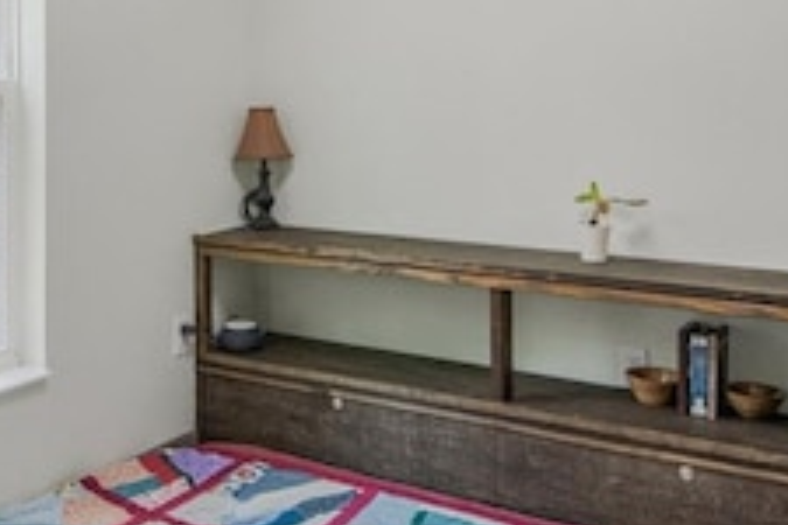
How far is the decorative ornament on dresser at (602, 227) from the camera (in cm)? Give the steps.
Edge pixels: (597, 181), (597, 264)
Actual span ≈ 22.5 cm
Span in pixels = 264 - 181 = 83 px
Focal length ≈ 1020 px
Distance = focal length * actual span / span in pixels = 1020 * 22.5 / 83 = 276.5 cm
